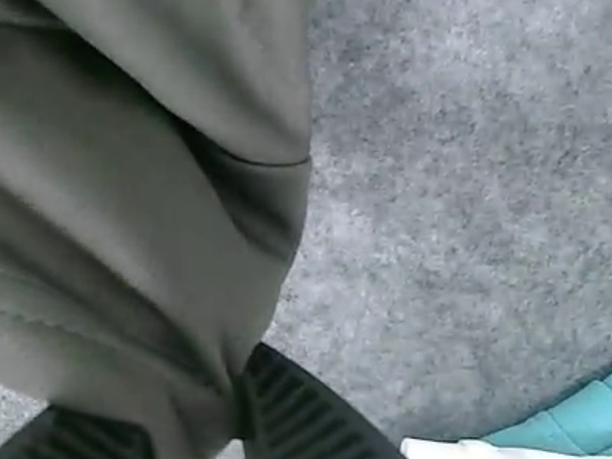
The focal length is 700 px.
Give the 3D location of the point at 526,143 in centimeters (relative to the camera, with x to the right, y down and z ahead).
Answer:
(6.5, -2.5, 21.1)

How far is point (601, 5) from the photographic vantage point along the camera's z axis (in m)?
0.202

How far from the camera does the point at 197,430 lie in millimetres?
118

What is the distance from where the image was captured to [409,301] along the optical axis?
22.3 centimetres

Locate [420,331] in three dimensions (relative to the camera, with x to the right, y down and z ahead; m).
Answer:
(0.036, 0.032, 0.226)

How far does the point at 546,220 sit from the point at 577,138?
0.026 m

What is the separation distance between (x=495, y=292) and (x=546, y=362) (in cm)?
3.3

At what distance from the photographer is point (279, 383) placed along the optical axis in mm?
116

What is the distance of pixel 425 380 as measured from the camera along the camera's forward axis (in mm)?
232

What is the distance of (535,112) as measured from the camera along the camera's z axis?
20.9 centimetres

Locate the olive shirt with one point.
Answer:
(30, 92)

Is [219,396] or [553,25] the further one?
[553,25]

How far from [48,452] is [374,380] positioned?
0.485 ft

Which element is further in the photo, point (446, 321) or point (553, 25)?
point (446, 321)

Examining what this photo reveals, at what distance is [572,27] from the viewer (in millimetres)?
202

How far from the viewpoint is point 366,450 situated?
3.91 inches
